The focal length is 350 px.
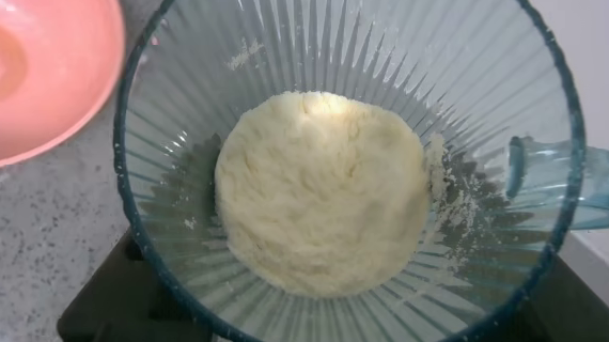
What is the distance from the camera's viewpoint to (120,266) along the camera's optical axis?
0.240ft

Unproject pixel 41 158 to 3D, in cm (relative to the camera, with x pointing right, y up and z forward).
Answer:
(-16.8, 0.8, 21.4)

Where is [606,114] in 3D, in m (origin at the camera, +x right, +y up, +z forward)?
(0.359, 0.067, 0.419)

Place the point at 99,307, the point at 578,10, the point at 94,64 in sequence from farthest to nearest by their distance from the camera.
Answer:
the point at 578,10, the point at 94,64, the point at 99,307

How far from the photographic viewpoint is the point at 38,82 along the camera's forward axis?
0.690ft

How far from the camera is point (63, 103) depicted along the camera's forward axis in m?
0.207

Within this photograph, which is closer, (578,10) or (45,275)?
(45,275)

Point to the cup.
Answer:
(308, 41)

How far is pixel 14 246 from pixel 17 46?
0.123 m

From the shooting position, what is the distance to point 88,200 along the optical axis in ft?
0.745

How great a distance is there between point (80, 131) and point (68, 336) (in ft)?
0.681

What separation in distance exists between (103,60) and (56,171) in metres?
0.084

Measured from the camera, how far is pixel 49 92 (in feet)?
0.690

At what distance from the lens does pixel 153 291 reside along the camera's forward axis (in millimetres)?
71

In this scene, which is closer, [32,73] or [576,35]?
[32,73]

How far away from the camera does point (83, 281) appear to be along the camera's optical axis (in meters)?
0.221

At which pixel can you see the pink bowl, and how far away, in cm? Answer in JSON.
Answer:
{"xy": [29, 63], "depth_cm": 21.0}

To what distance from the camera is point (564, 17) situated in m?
0.405
